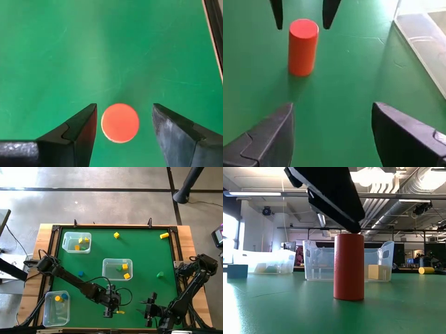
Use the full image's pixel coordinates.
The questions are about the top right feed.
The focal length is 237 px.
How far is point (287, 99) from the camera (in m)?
0.25
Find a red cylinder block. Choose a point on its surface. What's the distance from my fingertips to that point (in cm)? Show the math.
Where the fingertips would meet: pixel (337, 111), depth ≈ 10.9 cm
Red cylinder block: pixel (303, 49), depth ≈ 23.2 cm
Ahead = object depth - fingertip depth = 23.2 - 10.9 = 12.3 cm
Right of the fingertips ≈ -2.2 cm
Down from the fingertips ≈ -4.0 cm
Total distance = sqrt(ahead^2 + right^2 + down^2) = sqrt(12.3^2 + (-2.2)^2 + (-4.0)^2) = 13.1 cm
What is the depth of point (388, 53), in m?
0.31
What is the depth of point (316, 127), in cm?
23.3
